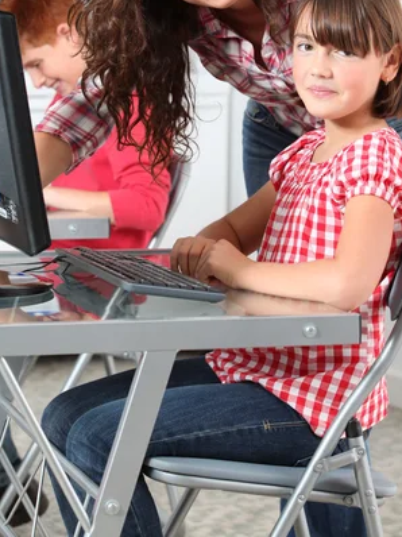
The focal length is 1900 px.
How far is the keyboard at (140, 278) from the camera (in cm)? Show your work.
Endpoints: (67, 272), (219, 288)
Physical span ≈ 20.4 cm
Span in the image = √((219 − 67)² + (288 − 272)²) = 153 px
Distance = focal length × physical span / span in the image = 1900 × 20.4 / 153 = 253.3 cm
